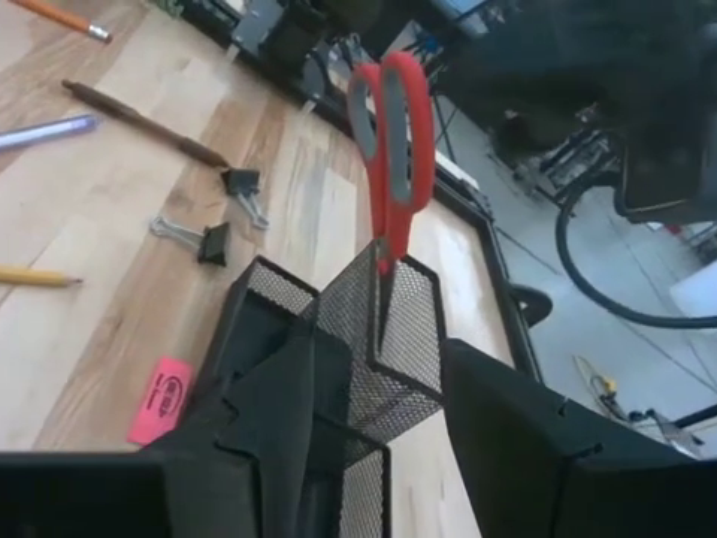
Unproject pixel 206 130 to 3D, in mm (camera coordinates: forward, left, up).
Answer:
(438, 139, 126)

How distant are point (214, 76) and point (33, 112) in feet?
0.732

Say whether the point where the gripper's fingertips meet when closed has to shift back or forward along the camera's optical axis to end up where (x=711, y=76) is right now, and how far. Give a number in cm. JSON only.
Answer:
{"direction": "forward", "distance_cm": 9.0}

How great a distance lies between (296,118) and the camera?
0.575 m

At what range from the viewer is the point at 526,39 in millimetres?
194

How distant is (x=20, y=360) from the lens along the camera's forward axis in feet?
0.724

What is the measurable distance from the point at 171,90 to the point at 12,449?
0.341 m

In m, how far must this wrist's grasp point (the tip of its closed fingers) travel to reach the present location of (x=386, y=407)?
0.148

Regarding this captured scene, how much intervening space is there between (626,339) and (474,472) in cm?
424.4

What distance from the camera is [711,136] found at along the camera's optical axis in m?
0.214

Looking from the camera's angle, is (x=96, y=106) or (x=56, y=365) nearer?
(x=56, y=365)

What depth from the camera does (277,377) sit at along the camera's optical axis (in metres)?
0.082

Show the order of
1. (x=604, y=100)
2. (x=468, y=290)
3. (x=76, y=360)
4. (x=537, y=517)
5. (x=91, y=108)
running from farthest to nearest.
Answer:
(x=468, y=290), (x=91, y=108), (x=76, y=360), (x=604, y=100), (x=537, y=517)

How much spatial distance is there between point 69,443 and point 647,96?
0.957 ft

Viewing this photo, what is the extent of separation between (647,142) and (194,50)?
0.452m

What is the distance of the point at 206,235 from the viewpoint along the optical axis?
34.6cm

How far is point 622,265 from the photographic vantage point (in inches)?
177.60

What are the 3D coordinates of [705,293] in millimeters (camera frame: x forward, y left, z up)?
(4458, -3089, -221)

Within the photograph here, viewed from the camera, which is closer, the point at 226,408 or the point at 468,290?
the point at 226,408

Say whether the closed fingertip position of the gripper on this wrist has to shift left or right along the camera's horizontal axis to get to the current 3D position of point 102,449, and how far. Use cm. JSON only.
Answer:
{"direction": "left", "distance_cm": 12.6}

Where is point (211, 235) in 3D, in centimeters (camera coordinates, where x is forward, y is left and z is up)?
(34.8, 10.7, 2.4)

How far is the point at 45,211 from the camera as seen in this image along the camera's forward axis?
277 mm

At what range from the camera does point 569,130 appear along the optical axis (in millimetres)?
240

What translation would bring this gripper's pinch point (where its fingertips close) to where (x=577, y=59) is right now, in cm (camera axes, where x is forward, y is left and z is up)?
(8.5, -8.1, 10.1)

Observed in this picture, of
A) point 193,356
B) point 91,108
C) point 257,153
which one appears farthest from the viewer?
point 257,153

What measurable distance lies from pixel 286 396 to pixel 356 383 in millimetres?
175

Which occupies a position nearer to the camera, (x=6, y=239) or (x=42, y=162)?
(x=6, y=239)
